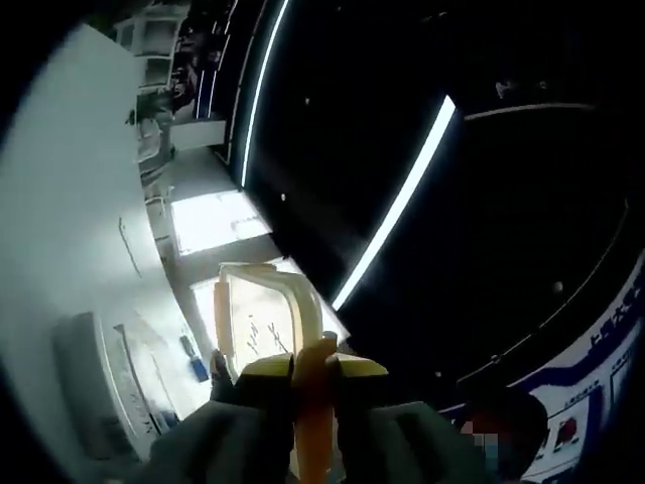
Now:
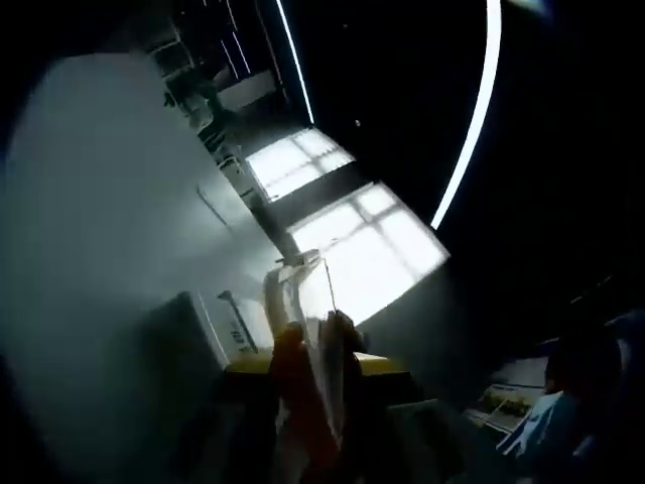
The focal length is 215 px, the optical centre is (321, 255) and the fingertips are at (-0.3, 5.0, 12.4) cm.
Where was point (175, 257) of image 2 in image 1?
[85, 278]
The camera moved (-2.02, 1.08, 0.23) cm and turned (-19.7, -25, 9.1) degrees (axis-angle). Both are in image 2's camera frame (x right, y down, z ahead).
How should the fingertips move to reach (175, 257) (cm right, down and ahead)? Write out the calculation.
In image 1: (85, 278)
Lens distortion: too large to triangulate
Depth by eye ≈ 26.7 cm
Right of the camera ≈ -21.8 cm
Down from the camera ≈ 0.3 cm
Offset = (right, down, depth) − fingertips = (-21.8, 0.3, 26.7) − (-0.3, 5.0, 12.4) = (-21.5, -4.7, 14.3) cm
Between the fingers? no
